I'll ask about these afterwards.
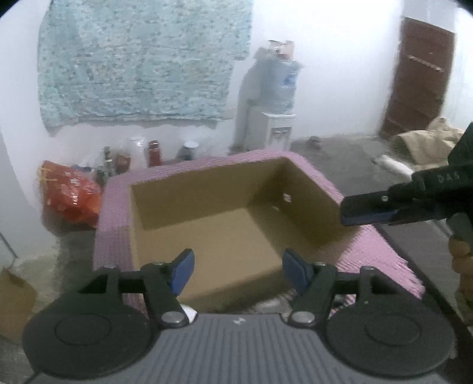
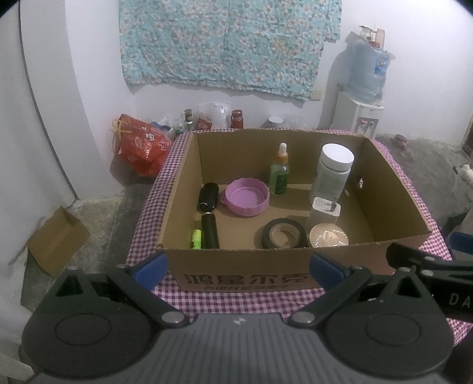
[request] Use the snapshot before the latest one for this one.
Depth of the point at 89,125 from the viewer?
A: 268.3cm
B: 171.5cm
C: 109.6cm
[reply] C
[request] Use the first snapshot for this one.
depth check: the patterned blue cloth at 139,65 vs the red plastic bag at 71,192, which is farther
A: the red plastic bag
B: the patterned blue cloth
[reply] B
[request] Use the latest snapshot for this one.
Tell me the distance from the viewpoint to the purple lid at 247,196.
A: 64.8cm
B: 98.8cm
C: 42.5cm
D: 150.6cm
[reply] C
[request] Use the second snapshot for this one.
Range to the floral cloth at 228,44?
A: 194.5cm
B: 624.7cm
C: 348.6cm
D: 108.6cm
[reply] D
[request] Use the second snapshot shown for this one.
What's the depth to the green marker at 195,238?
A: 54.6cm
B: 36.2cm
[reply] B
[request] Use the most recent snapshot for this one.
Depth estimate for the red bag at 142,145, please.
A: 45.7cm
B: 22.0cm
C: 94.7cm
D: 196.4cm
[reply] C
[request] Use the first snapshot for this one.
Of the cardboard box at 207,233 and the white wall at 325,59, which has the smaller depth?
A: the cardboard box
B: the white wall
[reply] A
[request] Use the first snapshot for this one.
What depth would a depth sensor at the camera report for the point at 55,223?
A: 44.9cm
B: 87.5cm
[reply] B
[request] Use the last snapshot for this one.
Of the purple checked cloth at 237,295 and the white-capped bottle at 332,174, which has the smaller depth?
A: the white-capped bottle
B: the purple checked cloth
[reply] B
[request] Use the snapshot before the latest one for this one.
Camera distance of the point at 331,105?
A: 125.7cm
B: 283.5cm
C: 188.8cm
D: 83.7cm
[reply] C
